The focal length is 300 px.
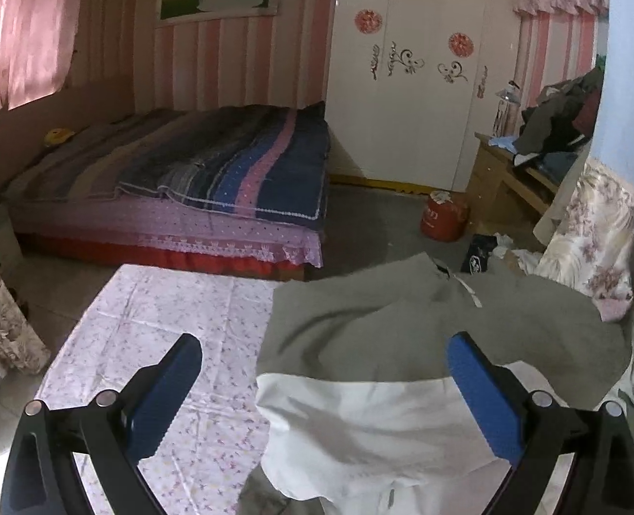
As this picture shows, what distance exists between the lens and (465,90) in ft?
6.50

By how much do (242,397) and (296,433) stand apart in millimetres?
91

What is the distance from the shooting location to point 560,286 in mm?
343

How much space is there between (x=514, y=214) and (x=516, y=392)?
1.90 m

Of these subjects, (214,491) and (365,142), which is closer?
(214,491)

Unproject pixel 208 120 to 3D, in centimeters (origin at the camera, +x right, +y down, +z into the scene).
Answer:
(-85.7, -107.1, 209.1)

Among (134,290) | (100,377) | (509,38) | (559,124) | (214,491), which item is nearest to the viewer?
(214,491)

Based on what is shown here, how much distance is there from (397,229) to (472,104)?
1.32 meters

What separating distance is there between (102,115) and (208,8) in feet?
4.85

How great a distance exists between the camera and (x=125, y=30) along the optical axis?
6.645ft

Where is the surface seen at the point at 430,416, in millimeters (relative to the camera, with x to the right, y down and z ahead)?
(110, 157, 252)

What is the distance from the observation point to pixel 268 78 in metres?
2.54

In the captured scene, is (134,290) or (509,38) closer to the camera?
(134,290)

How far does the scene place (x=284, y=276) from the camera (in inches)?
52.38

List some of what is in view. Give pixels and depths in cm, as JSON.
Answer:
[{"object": "large grey-and-white jacket", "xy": [395, 432], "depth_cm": 23.0}, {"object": "floral cloth", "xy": [166, 330], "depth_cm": 31.6}, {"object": "white wardrobe", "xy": [419, 62], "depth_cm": 189.5}, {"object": "striped quilt", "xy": [205, 174], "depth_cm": 118.1}, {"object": "red container", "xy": [444, 217], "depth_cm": 185.6}]

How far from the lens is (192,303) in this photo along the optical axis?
35.5 centimetres

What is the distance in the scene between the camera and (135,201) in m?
1.13

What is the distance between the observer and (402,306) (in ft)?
0.94
